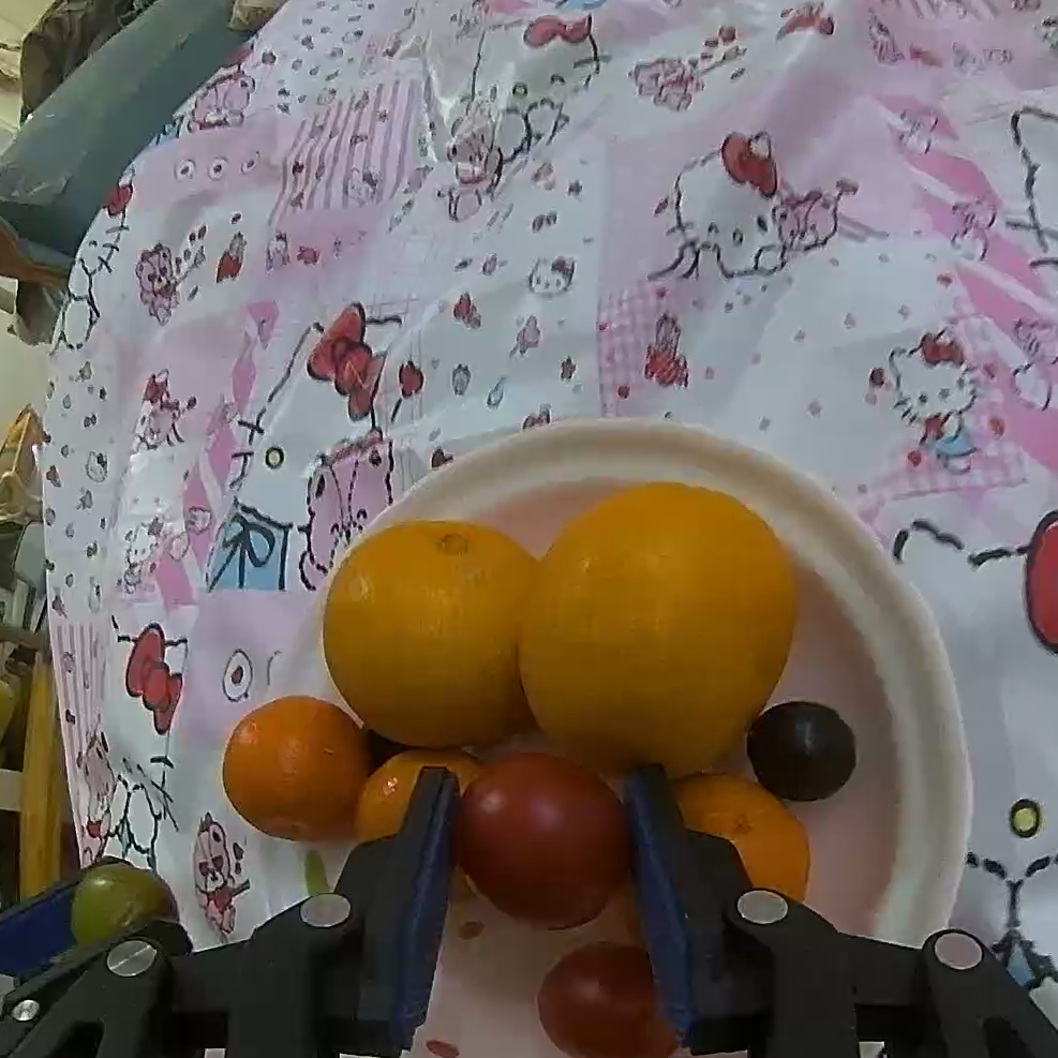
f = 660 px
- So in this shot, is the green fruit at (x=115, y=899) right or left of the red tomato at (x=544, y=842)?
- left
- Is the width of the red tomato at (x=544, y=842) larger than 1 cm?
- yes
